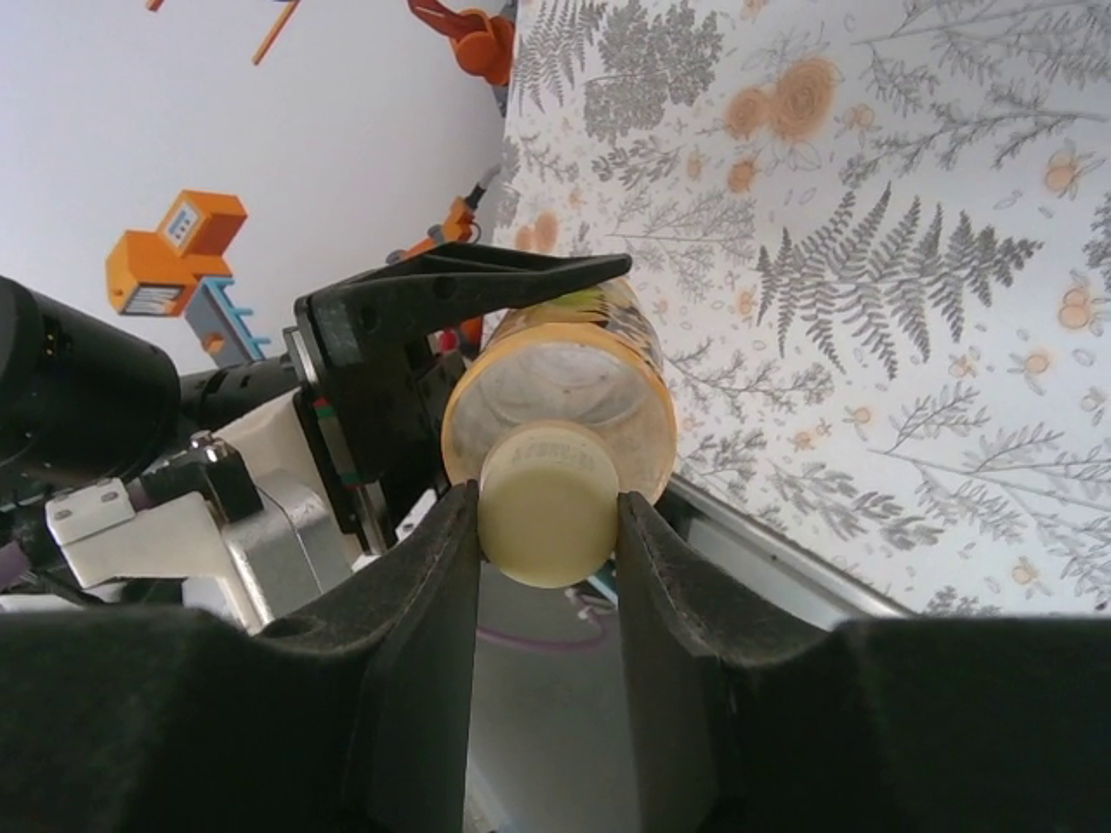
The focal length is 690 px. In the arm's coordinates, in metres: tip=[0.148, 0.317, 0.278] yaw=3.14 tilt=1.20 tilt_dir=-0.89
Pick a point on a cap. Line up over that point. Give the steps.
Cap: at (549, 476)
Where the gripper would land: (550, 501)
Offset right in the image ≈ 0.007 m
Offset up in the image ≈ 0.007 m
Image right, in the arm's axes = (cos(yaw), sin(yaw)) = (cos(3.14), sin(3.14)) = (-1.000, 0.002)
Image up, in the arm's axes = (-sin(yaw), cos(yaw)) = (-0.002, -1.000)
Move = offset right × image right + offset up × image up = 0.007 × (-1.000, 0.002) + 0.007 × (-0.002, -1.000) = (-0.007, -0.007) m
New position = tip + move = (0.148, 0.317) + (-0.007, -0.007) = (0.141, 0.310) m
Length of the move = √((-0.007)² + (-0.007)²) = 0.010 m
Lined up before moving (within 0.02 m)? 0.010 < 0.02, so yes
